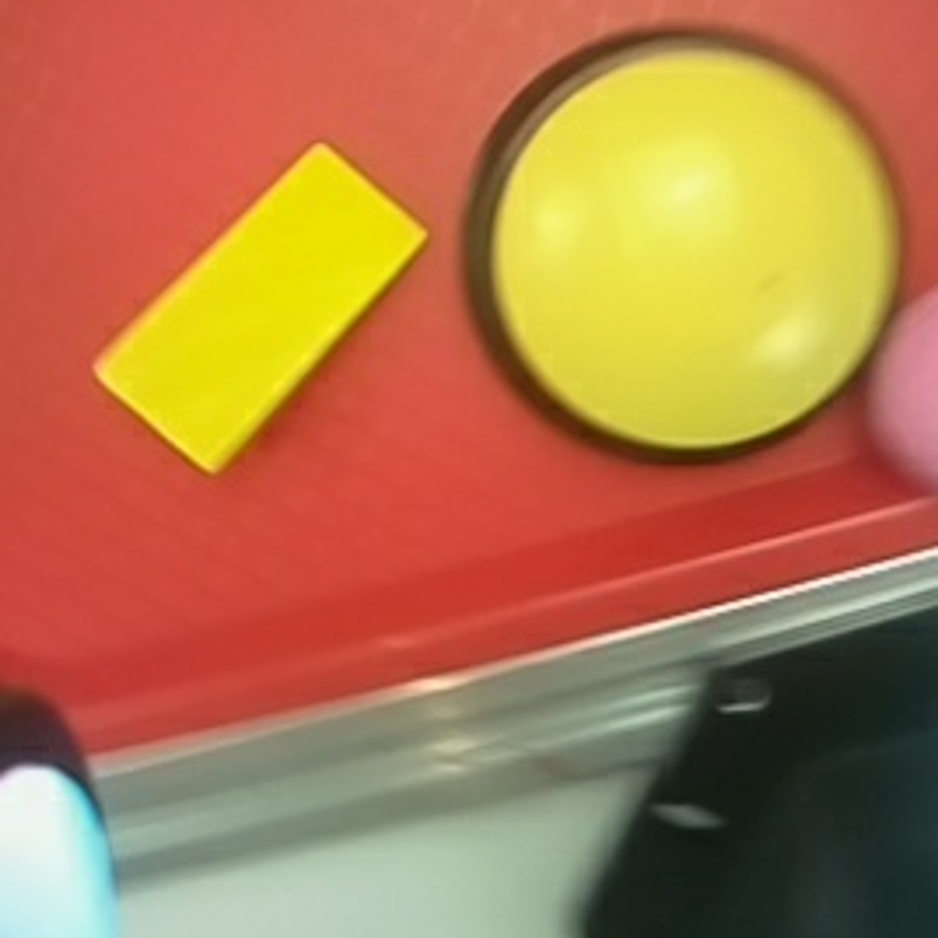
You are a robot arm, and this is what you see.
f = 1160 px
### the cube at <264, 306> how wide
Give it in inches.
1.2 in

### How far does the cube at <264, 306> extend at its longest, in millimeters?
64 mm

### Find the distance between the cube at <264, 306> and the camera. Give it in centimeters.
22.6 cm

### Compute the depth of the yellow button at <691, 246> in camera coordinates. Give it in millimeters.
204 mm

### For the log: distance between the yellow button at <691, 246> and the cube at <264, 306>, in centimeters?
8.4 cm

